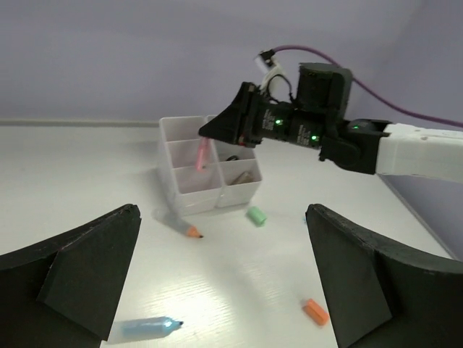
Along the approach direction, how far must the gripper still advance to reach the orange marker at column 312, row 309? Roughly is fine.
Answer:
About 48 millimeters along the axis.
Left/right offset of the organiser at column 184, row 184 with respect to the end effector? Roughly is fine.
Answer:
Around 92 millimeters to the left.
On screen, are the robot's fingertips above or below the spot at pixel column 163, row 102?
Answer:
In the shot, the robot's fingertips are below the spot at pixel column 163, row 102.
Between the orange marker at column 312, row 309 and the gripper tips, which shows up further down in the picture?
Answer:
In the picture, the orange marker at column 312, row 309 appears further down.
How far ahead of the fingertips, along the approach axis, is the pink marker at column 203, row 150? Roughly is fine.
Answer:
Around 282 millimeters forward.
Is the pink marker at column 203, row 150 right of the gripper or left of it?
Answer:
Left.
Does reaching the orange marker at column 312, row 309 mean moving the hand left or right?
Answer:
Confirmed: right.
